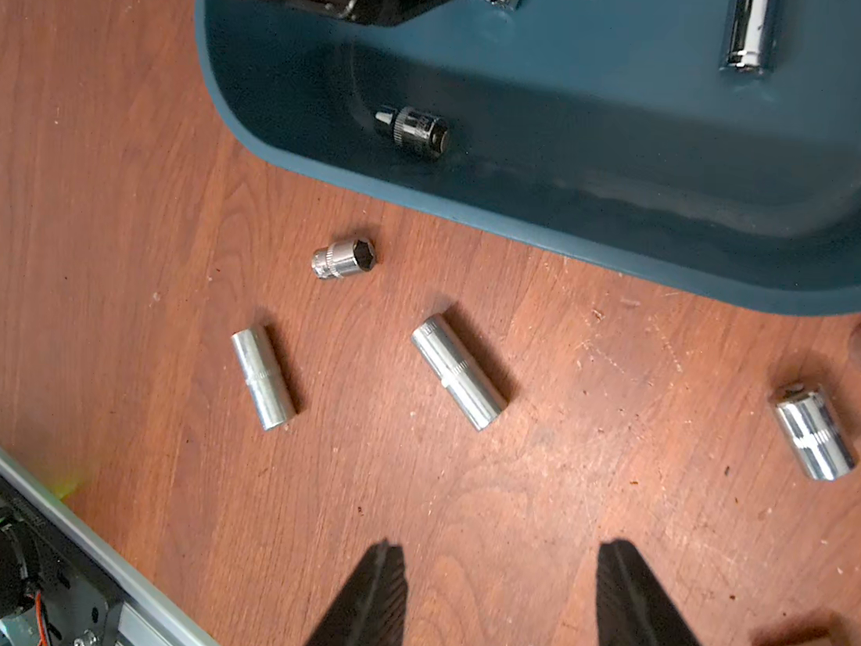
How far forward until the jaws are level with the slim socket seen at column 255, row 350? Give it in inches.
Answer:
6.0 in
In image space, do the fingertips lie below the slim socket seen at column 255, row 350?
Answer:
yes
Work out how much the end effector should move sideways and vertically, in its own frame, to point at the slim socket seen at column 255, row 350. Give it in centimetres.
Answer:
left: 12.7 cm, then down: 5.7 cm
